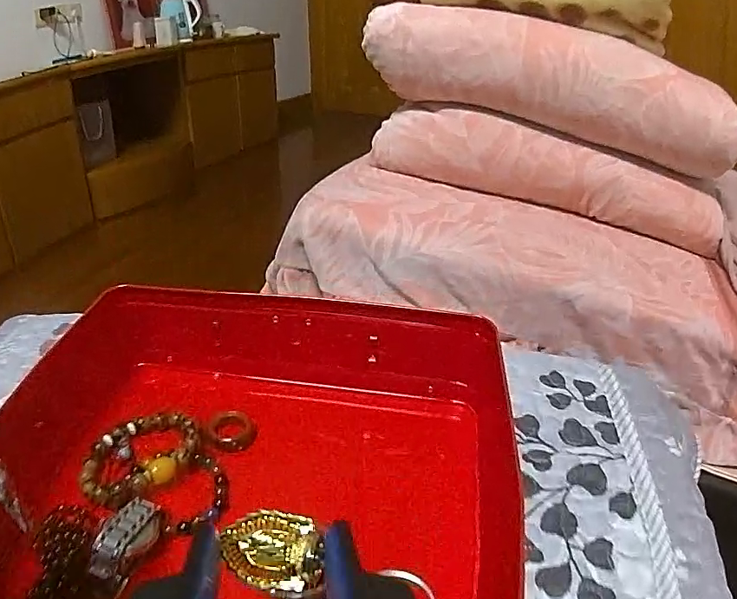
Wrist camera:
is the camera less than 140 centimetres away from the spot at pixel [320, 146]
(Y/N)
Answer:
N.
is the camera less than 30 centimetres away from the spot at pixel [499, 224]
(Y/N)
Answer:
N.
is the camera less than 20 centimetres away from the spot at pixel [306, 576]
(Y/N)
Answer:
Y.
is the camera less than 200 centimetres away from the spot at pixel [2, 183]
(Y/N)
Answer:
Y.
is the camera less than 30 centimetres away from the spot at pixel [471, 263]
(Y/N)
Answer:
N.
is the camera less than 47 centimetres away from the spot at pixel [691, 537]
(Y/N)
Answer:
Y.
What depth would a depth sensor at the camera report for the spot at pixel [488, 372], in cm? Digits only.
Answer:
30
